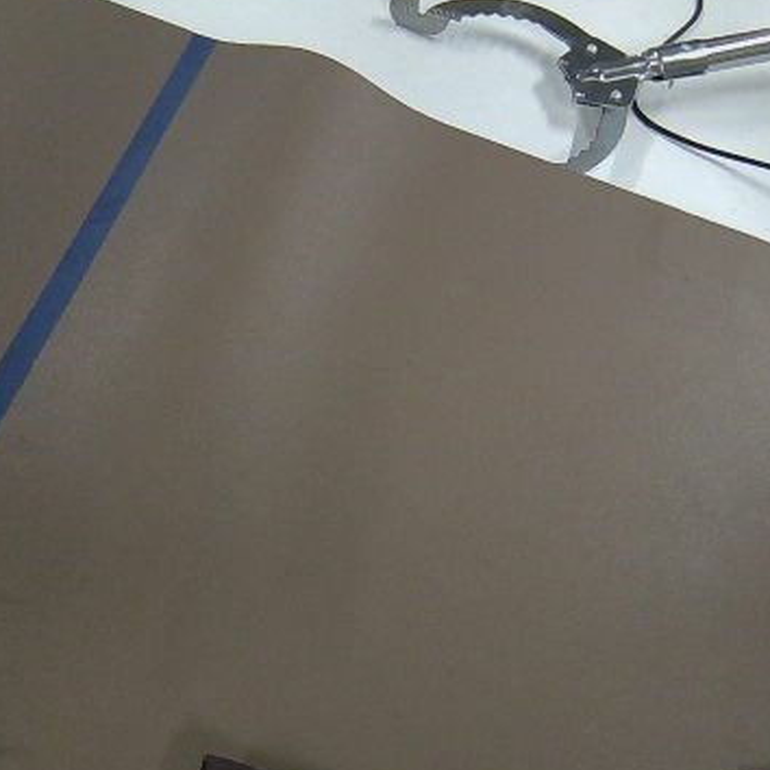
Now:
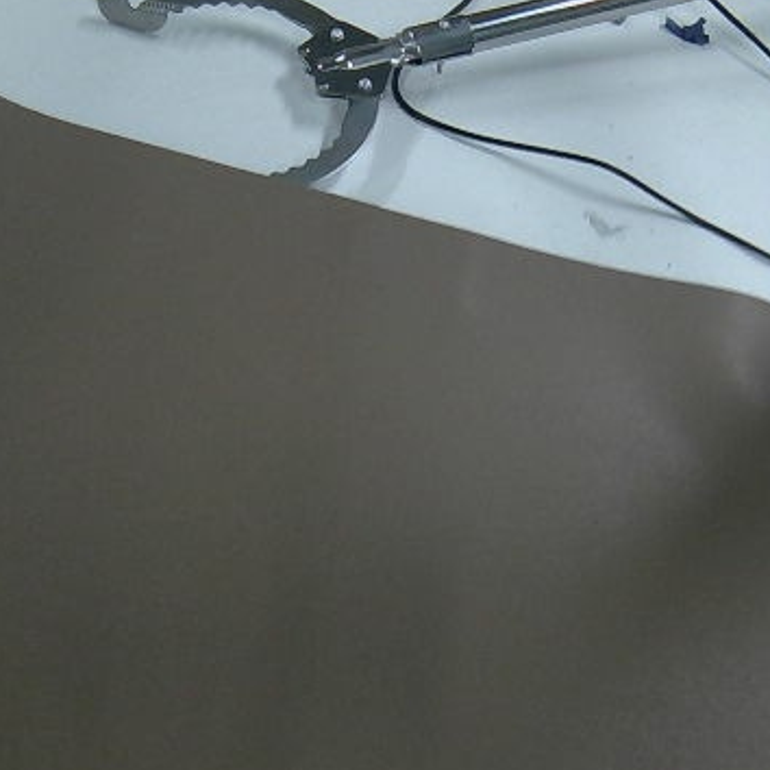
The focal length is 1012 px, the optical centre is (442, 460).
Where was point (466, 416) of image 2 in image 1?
[754, 385]
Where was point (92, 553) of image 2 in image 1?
[490, 464]
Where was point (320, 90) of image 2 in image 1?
[577, 97]
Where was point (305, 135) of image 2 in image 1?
[561, 135]
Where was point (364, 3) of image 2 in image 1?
[605, 20]
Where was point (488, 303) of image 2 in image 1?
[767, 296]
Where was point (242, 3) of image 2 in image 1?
[510, 15]
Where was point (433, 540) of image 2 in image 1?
[734, 479]
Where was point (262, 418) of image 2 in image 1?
[603, 373]
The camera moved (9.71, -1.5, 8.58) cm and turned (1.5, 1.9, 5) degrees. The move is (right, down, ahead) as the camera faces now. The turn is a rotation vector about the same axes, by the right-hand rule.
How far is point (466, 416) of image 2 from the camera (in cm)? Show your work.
Match in image 1: (754, 385)
Lens distortion: small
Without the rotation = (754, 385) rotated by (-1.5, -1.9, -5) degrees = (711, 387)
Parallax in x = 711 - 466 = 245 px
Pixels from centre = 711 - 442 = 269 px
Depth = (focal length * move right - pixels from centre * move ahead) / parallax = (1012 * 9.71 - 269 * 8.58) / 245 = (9826.52 - 2308.02) / 245 = 7518.5 / 245 = 30.7 cm
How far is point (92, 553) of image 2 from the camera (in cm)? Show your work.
Match in image 1: (490, 464)
Lens distortion: small
Without the rotation = (490, 464) rotated by (-1.5, -1.9, -5) degrees = (458, 488)
Parallax in x = 458 - 92 = 366 px
Pixels from centre = 458 - 442 = 16 px
Depth = (focal length * move right - pixels from centre * move ahead) / parallax = (1012 * 9.71 - 16 * 8.58) / 366 = (9826.52 - 137.28) / 366 = 9689.24 / 366 = 26.5 cm
